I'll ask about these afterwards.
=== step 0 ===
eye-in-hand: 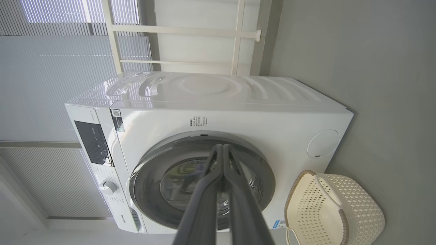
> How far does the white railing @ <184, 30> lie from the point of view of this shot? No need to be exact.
It's about 101 cm away.
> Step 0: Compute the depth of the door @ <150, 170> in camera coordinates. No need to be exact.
It's about 47 cm away.
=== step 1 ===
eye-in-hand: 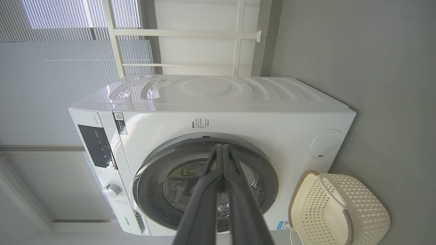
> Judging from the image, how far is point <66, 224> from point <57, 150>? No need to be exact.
Close to 116 cm.
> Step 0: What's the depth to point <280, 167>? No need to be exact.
Roughly 54 cm from the viewpoint.
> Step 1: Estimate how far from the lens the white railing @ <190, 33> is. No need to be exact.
I'd say 102 cm.
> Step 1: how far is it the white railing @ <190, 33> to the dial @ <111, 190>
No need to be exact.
I get 92 cm.
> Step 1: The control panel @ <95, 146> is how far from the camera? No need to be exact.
Roughly 48 cm from the viewpoint.
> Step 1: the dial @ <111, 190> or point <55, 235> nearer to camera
The dial @ <111, 190>.
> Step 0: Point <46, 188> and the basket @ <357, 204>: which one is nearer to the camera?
Looks like the basket @ <357, 204>.
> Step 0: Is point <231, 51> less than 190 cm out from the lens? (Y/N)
Y.
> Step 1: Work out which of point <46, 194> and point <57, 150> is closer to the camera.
Point <57, 150> is closest.
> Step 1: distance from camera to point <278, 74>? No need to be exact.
Estimated at 101 cm.
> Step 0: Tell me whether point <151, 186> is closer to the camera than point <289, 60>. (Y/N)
Y.
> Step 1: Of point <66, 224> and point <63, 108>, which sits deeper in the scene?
Point <66, 224> is the more distant one.
